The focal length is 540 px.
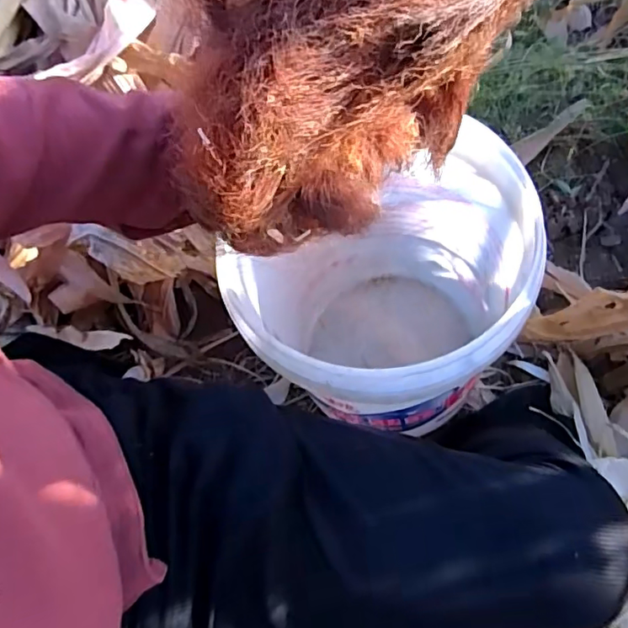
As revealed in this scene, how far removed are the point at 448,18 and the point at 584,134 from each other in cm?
71.2

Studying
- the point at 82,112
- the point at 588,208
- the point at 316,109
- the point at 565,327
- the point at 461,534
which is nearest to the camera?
the point at 316,109

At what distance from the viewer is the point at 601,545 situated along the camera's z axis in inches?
11.96

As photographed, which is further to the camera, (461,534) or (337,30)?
(461,534)

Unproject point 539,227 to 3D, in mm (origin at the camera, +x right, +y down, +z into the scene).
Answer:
(216, -83, 480)

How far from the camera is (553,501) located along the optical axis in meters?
0.325

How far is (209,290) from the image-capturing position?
85.7 centimetres

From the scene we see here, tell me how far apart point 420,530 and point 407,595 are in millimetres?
38

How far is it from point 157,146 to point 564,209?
2.274ft

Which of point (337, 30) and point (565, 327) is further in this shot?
point (565, 327)

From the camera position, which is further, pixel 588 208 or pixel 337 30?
pixel 588 208

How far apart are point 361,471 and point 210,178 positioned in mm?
205

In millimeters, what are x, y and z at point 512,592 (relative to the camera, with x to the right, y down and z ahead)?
(118, 163, 312)

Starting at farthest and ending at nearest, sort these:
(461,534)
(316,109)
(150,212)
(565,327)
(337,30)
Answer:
(565,327) → (150,212) → (461,534) → (316,109) → (337,30)

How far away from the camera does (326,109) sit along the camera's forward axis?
0.972 feet

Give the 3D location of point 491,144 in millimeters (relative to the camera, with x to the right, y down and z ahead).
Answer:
(182, -174, 515)

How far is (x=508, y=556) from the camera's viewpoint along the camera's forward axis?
311 millimetres

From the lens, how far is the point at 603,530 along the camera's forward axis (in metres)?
0.309

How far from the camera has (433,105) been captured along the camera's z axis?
0.387 m

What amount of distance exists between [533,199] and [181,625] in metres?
0.437

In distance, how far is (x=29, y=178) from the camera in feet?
1.201

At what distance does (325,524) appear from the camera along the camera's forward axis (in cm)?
34.4

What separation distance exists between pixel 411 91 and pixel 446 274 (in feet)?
1.688
